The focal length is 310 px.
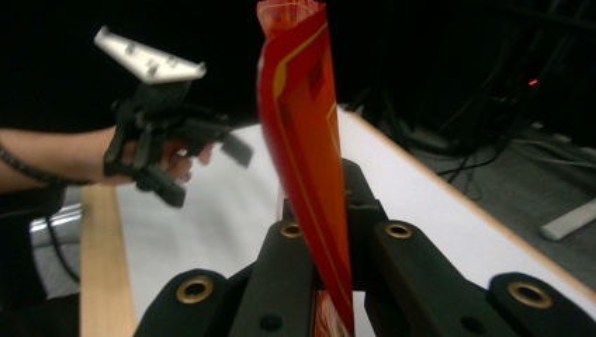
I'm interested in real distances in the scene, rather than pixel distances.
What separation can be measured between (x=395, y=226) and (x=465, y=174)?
1.716 m

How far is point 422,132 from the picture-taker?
166.6 centimetres

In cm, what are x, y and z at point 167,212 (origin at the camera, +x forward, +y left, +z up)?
(46.6, 19.8, -6.9)

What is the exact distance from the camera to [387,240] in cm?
6.9

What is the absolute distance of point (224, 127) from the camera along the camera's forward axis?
34.1 cm

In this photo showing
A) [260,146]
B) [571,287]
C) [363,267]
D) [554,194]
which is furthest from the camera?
[554,194]

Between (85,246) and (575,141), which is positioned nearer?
(85,246)

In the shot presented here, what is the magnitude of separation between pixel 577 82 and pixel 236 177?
2048 millimetres

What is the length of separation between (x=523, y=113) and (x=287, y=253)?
1831mm

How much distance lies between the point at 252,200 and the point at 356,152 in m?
0.234

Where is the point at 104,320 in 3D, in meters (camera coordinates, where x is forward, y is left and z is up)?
(0.348, 0.221, -0.176)

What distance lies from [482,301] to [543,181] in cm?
191.6

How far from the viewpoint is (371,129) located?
68.0cm

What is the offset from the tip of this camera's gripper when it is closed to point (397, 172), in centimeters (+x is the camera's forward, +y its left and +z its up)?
(45.0, -17.5, -0.1)

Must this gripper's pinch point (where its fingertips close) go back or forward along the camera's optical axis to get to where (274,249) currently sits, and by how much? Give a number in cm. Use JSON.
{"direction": "back", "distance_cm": 4.5}

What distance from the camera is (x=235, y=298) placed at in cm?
6.1

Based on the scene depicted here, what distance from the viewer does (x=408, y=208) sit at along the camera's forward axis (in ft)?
1.616

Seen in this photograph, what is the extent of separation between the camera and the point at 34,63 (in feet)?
2.731

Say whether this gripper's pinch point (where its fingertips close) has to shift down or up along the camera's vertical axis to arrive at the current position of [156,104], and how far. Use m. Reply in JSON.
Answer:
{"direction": "up", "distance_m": 0.065}

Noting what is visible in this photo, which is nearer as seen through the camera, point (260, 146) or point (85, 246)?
point (85, 246)

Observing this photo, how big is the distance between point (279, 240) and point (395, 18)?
1583 millimetres

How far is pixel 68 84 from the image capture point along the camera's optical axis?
89.7 cm

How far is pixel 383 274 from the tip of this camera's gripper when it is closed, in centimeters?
5.0

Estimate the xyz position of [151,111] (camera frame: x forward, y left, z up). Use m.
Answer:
(0.286, 0.137, 0.053)

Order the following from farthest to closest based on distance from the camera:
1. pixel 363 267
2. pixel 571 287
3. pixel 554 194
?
1. pixel 554 194
2. pixel 571 287
3. pixel 363 267

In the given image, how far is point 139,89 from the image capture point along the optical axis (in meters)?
0.278
